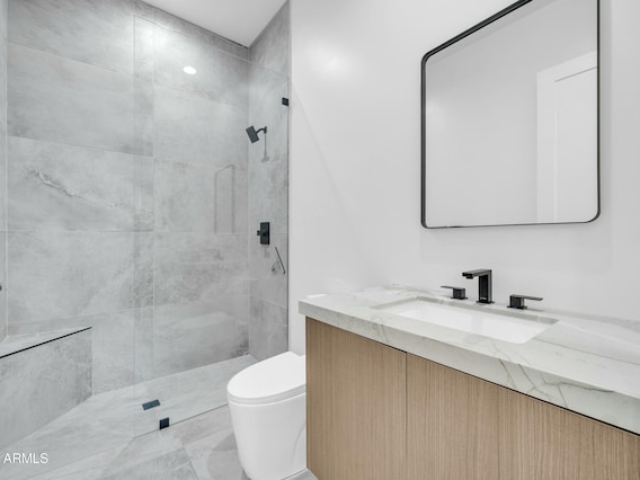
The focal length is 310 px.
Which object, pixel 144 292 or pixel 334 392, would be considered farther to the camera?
pixel 144 292

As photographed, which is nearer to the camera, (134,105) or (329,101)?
(329,101)

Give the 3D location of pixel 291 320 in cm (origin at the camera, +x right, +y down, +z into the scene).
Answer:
(-19, 55, 213)

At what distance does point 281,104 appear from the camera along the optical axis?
223 centimetres

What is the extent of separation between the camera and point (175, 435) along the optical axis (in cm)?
173

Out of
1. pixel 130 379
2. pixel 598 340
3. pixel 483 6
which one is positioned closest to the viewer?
pixel 598 340

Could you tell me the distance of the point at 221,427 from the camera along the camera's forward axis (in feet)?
5.92

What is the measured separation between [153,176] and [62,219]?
0.60m

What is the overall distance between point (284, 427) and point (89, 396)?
59.4 inches

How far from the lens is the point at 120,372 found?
213 cm

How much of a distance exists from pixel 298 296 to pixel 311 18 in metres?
1.79

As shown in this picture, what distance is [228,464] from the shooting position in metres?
1.51

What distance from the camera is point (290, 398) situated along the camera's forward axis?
1.35 m

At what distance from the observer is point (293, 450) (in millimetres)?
1406

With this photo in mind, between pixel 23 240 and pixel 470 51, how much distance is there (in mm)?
2560

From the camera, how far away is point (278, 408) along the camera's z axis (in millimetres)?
1324

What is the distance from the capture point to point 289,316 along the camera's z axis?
2.16m

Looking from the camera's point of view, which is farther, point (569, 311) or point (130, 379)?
point (130, 379)

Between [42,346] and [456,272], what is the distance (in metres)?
2.25

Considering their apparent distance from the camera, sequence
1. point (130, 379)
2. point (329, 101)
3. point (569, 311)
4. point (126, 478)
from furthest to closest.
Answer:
1. point (130, 379)
2. point (329, 101)
3. point (126, 478)
4. point (569, 311)

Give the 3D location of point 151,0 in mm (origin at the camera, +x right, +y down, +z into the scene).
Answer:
(-1193, -1701, 2246)

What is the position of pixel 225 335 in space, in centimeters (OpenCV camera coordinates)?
(-73, 75, 246)

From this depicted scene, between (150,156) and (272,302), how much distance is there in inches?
53.6
